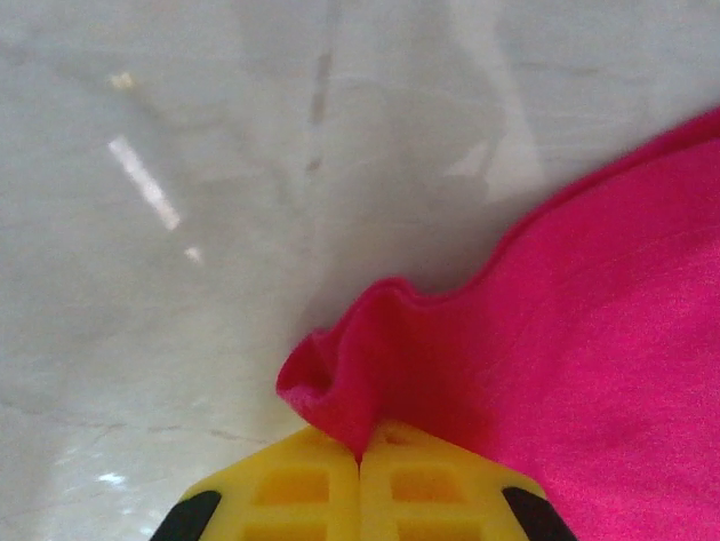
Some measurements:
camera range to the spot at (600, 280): 3.2 inches
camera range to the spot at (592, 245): 3.1 inches
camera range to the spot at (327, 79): 2.6 inches
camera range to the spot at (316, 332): 3.2 inches
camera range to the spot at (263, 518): 2.3 inches
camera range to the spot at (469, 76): 2.6 inches
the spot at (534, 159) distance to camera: 2.8 inches
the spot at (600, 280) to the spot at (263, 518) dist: 2.7 inches
